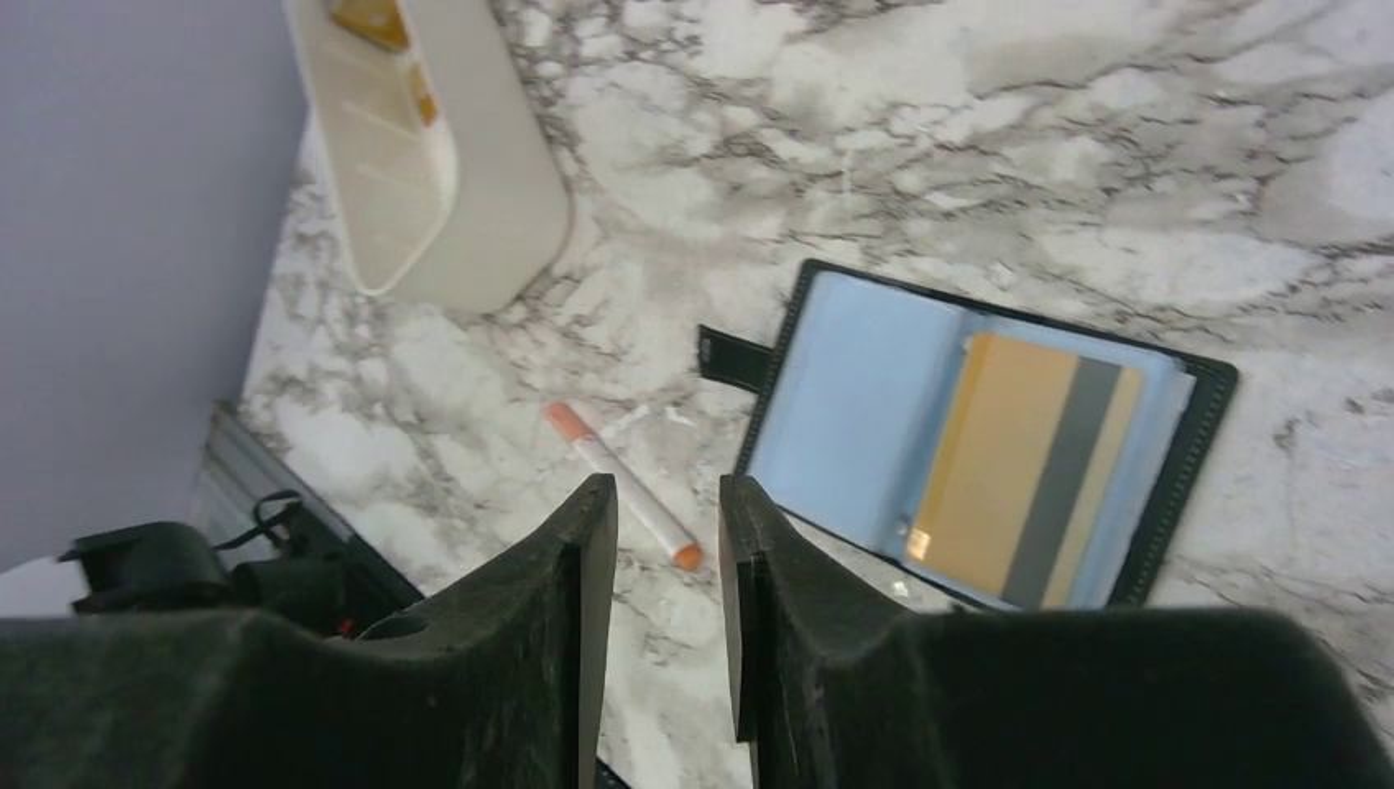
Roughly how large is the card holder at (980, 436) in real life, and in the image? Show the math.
Actual size ≈ 15.5 cm
Edges: (758, 396), (1182, 503)
Apparent size = √((1182 - 758)² + (503 - 396)²) = 437 px
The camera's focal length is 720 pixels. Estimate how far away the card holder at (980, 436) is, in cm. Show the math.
Depth = focal length × actual size / apparent size = 720 × 15.5 / 437 = 25.5 cm
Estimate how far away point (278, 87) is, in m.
0.624
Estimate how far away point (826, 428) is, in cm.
28.4
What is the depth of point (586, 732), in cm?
10.0
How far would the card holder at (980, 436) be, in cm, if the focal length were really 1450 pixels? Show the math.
Depth = focal length × actual size / apparent size = 1450 × 15.5 / 437 = 51.4 cm
